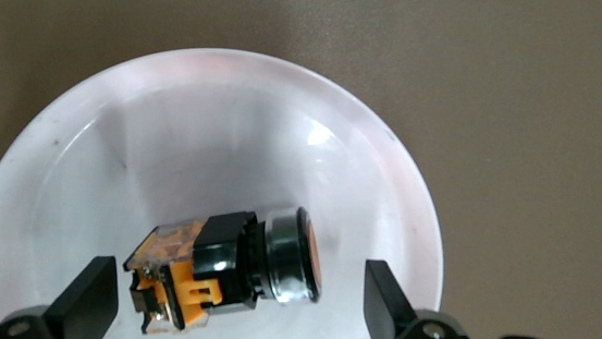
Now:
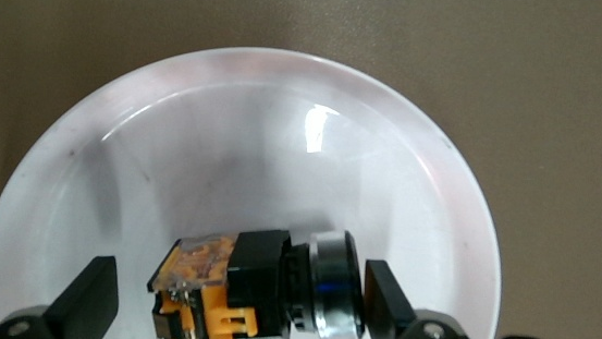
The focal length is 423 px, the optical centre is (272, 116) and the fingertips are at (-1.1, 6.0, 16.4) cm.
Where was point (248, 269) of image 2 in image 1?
[212, 246]
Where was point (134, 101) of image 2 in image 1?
[112, 95]
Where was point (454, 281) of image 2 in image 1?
[404, 263]
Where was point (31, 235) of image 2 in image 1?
[19, 217]
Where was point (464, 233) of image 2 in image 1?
[412, 220]
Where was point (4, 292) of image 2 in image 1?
out of view
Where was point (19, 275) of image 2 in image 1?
[7, 253]
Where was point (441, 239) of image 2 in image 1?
[392, 225]
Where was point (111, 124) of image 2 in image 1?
[91, 116]
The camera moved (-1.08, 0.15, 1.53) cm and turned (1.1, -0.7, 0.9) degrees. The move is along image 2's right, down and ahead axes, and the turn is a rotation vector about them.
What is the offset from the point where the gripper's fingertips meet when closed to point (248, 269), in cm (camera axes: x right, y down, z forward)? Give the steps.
In image 1: (212, 246)
Lens distortion: small
Without the rotation = (212, 246) rotated by (-1.1, 0.7, -0.9) degrees = (219, 256)
Disparity in x = 219 − 248 = -29 px
Pixels from centre = 219 − 272 = -53 px
Depth = (focal length × move right − pixels from centre × move ahead) / disparity = (423 × (-1.08) − (-53) × 1.53) / (-29) = (-456.84 − (-81.09)) / (-29) = -375.75 / (-29) = 13.0 cm
Right of the camera = (x − centre x) × depth / focal length = (248 − 272) × 13.0 / 423 = -0.7 cm
Down from the camera = (y − centre y) × depth / focal length = (269 − 116) × 13.0 / 423 = 4.7 cm
Offset = (right, down, depth) − fingertips = (-0.7, 4.7, 13.0) − (-1.1, 6.0, 16.4) = (0.4, -1.3, -3.4) cm
Between the fingers? maybe
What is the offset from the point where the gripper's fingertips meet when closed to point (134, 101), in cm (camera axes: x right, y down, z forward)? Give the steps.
In image 1: (112, 95)
Lens distortion: small
Without the rotation = (112, 95) rotated by (-1.1, 0.7, -0.9) degrees = (118, 106)
Disparity in x = 118 − 134 = -16 px
Pixels from centre = 118 − 272 = -154 px
Depth = (focal length × move right − pixels from centre × move ahead) / disparity = (423 × (-1.08) − (-154) × 1.53) / (-16) = (-456.84 − (-235.62)) / (-16) = -221.22 / (-16) = 13.8 cm
Right of the camera = (x − centre x) × depth / focal length = (134 − 272) × 13.8 / 423 = -4.5 cm
Down from the camera = (y − centre y) × depth / focal length = (101 − 116) × 13.8 / 423 = -0.5 cm
Offset = (right, down, depth) − fingertips = (-4.5, -0.5, 13.8) − (-1.1, 6.0, 16.4) = (-3.4, -6.5, -2.6) cm
Between the fingers? no
